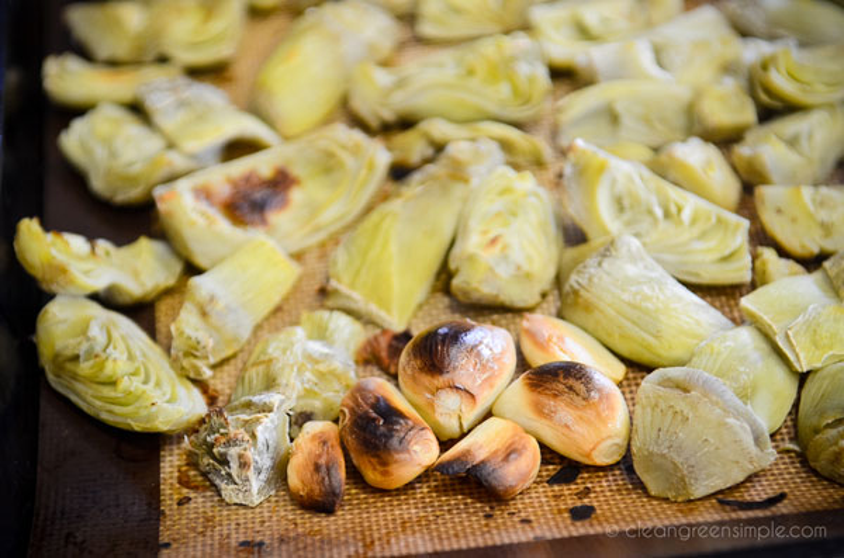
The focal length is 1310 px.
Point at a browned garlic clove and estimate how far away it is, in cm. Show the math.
Pixel: (386, 435)
Edges: (355, 385), (412, 478)
Size in the image = √((412 − 355)² + (478 − 385)²) = 109 px
Real size ≈ 2.2 cm
Distance from the camera = focal length × real size / size in the image = 1310 × 2.2 / 109 = 26.4 cm
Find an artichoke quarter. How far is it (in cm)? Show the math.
Pixel: (456, 85)
Edges: (349, 97), (547, 73)
Size in the image = √((547 − 349)² + (97 − 73)²) = 199 px
Real size ≈ 5.0 cm
Distance from the camera = focal length × real size / size in the image = 1310 × 5.0 / 199 = 32.9 cm
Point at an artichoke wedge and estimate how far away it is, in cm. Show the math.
Pixel: (273, 194)
Edges: (166, 228), (388, 160)
Size in the image = √((388 − 166)² + (228 − 160)²) = 232 px
Real size ≈ 5.6 cm
Distance from the camera = focal length × real size / size in the image = 1310 × 5.6 / 232 = 31.6 cm
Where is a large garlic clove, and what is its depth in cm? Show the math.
Pixel: (570, 411)
Edges: (509, 387), (628, 436)
Size in the image = √((628 − 509)² + (436 − 387)²) = 129 px
Real size ≈ 2.5 cm
Distance from the camera = focal length × real size / size in the image = 1310 × 2.5 / 129 = 25.4 cm
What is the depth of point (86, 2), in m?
0.36
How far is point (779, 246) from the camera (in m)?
0.30
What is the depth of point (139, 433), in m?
0.28
